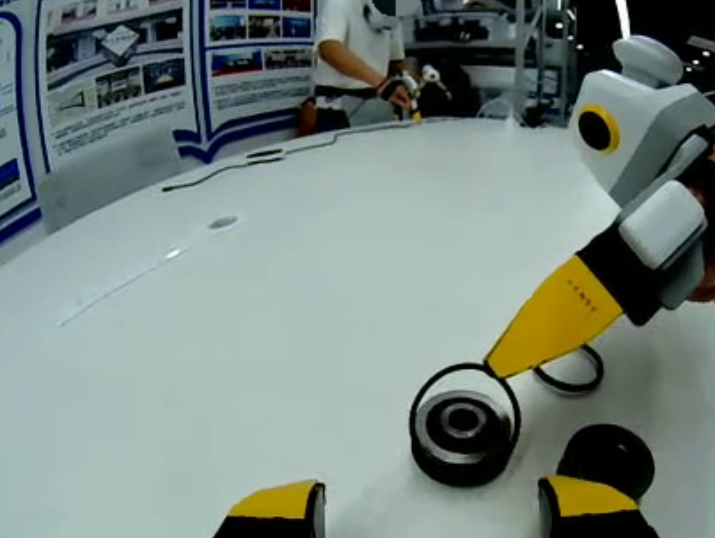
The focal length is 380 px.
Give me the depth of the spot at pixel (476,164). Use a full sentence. The spot at pixel (476,164) lies at roughly 672 millimeters from the camera.
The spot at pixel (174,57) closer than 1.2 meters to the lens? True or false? False.
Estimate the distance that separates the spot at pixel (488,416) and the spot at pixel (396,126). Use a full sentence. Between the spot at pixel (488,416) and the spot at pixel (396,126), the distance is 1326 millimeters.
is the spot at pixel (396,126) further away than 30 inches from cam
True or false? True.
